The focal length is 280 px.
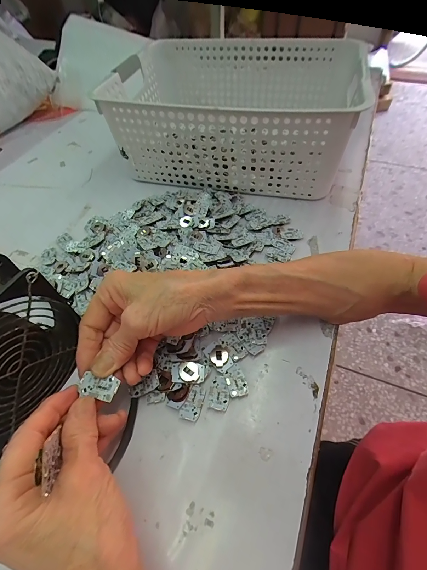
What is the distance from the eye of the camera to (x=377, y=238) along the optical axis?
146.9 cm

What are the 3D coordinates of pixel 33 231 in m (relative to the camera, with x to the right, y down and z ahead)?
(-0.258, -0.077, 0.396)

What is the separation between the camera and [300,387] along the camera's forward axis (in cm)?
24.9

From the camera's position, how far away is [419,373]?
40.66 inches

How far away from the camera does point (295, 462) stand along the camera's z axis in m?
0.215

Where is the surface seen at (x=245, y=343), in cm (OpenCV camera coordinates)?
(3.1, 5.7, 27.0)

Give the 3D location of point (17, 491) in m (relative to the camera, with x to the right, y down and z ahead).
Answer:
(-0.103, 0.109, 0.146)

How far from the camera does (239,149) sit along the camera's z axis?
0.352m

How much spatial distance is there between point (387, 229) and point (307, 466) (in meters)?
1.610

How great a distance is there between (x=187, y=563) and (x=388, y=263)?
28.7 centimetres

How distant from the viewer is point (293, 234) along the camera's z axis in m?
0.353

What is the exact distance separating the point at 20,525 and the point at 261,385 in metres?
0.183

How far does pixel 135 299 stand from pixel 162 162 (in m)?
0.277

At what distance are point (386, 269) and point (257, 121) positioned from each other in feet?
0.701

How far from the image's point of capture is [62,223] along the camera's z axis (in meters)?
0.402

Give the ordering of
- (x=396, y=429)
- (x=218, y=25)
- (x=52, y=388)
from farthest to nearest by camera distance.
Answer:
(x=218, y=25) → (x=396, y=429) → (x=52, y=388)

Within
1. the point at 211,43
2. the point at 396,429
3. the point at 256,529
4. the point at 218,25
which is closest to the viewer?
the point at 256,529

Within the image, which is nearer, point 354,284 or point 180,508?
point 180,508

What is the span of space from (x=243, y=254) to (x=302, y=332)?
11.2 centimetres

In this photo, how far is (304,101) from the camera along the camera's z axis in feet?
1.771

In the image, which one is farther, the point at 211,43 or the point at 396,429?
the point at 211,43

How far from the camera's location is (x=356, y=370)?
104.4 cm

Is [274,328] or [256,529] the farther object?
[274,328]
